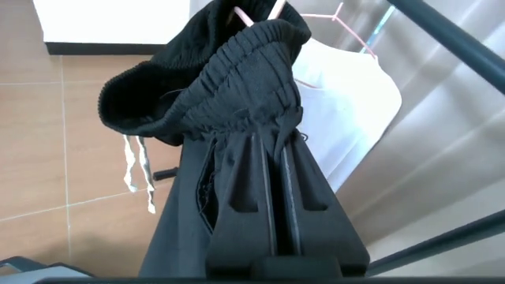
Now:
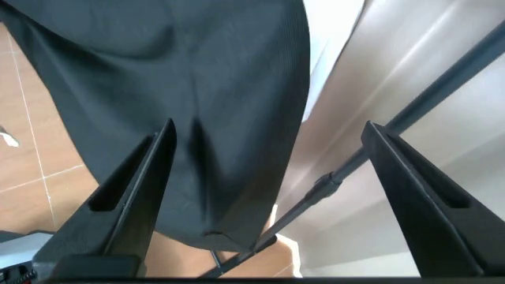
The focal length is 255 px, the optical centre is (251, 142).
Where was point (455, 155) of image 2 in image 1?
[472, 260]
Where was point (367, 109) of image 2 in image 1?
[388, 199]
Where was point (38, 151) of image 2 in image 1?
[67, 178]
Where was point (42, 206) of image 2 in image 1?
[61, 234]
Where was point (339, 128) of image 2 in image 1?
[359, 209]
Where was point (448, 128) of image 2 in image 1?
hidden
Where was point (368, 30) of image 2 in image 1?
[396, 133]
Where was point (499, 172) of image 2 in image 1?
out of view
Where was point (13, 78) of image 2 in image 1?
[58, 106]
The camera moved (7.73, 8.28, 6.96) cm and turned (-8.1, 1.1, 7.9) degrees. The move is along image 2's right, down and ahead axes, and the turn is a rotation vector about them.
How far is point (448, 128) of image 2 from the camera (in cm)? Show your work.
Same point in image 1: hidden, so can't triangulate
Depth by eye: about 48.2 cm
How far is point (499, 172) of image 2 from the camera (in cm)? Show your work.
Same point in image 1: out of view, so can't triangulate
Depth by eye: about 44.4 cm
